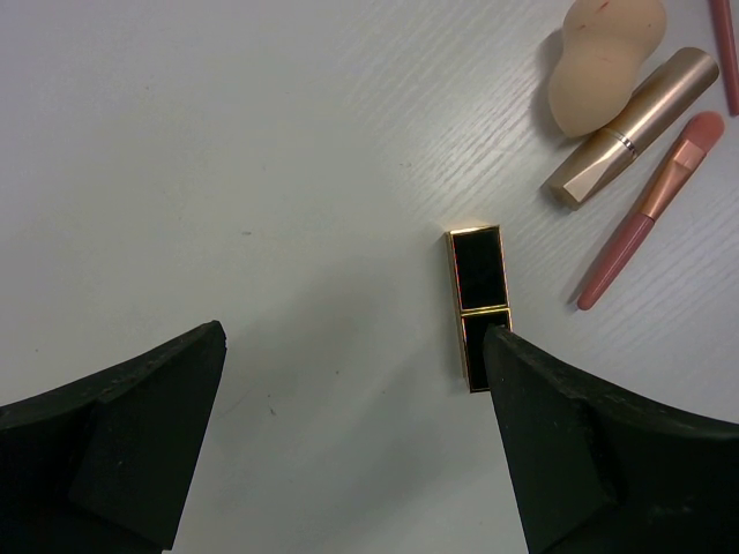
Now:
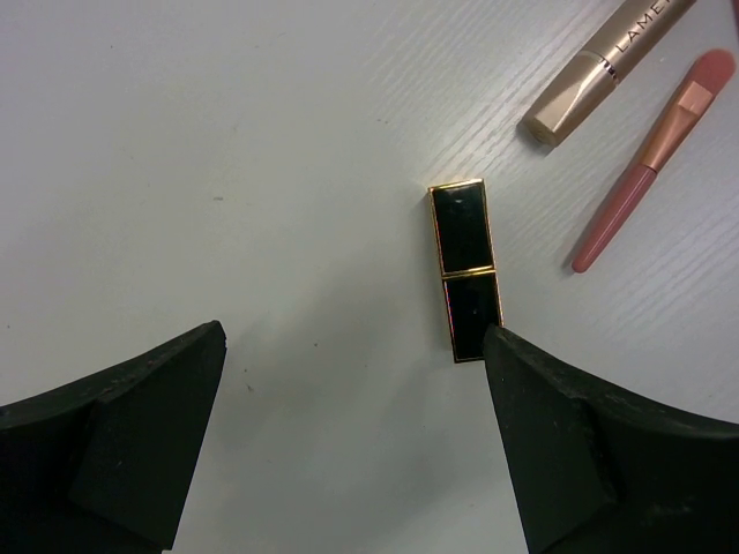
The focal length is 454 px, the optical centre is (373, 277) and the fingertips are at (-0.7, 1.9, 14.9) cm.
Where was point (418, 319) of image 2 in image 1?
[434, 349]
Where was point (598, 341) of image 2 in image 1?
[599, 371]
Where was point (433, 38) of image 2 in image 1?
[454, 91]
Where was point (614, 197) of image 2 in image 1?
[616, 242]
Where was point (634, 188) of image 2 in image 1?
[634, 235]
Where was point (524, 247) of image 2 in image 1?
[533, 285]
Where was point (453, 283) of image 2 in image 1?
[470, 319]
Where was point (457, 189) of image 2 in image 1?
[476, 234]
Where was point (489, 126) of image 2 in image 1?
[503, 172]
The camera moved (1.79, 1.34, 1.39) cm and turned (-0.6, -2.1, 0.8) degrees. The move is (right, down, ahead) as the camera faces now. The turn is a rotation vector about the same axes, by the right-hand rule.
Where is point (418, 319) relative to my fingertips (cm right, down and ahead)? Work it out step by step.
In image 1: (434, 349)
Lens distortion: small
Without the rotation = (434, 349) rotated by (0.6, 2.1, -0.8) degrees = (452, 344)
Disparity in x = 452 − 418 = 34 px
Pixels from centre = 452 − 373 = 79 px
Depth = (focal length × move right − pixels from centre × move ahead) ÷ disparity = (454 × 1.79 − 79 × 1.39) ÷ 34 = (812.66 − 109.81) ÷ 34 = 702.85 ÷ 34 = 20.7 cm
Right of the camera = (x − centre x) × depth ÷ focal length = (418 − 373) × 20.7 ÷ 454 = 2.1 cm
Down from the camera = (y − centre y) × depth ÷ focal length = (319 − 277) × 20.7 ÷ 454 = 1.9 cm
Offset = (right, down, depth) − fingertips = (2.1, 1.9, 20.7) − (-0.7, 1.9, 14.9) = (2.8, 0.0, 5.8) cm
Is that point where the fingertips would close? no
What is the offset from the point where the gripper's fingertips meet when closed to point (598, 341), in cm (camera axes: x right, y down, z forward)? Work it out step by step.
In image 1: (599, 371)
Lens distortion: small
Without the rotation = (599, 371) rotated by (0.6, 2.1, -0.8) degrees = (621, 364)
Disparity in x = 621 − 598 = 23 px
Pixels from centre = 621 − 373 = 248 px
Depth = (focal length × move right − pixels from centre × move ahead) ÷ disparity = (454 × 1.79 − 248 × 1.39) ÷ 23 = (812.66 − 344.72) ÷ 23 = 467.94 ÷ 23 = 20.3 cm
Right of the camera = (x − centre x) × depth ÷ focal length = (598 − 373) × 20.3 ÷ 454 = 10.1 cm
Down from the camera = (y − centre y) × depth ÷ focal length = (341 − 277) × 20.3 ÷ 454 = 2.9 cm
Offset = (right, down, depth) − fingertips = (10.1, 2.9, 20.3) − (-0.7, 1.9, 14.9) = (10.8, 1.0, 5.4) cm
Is that point where the fingertips would close? no
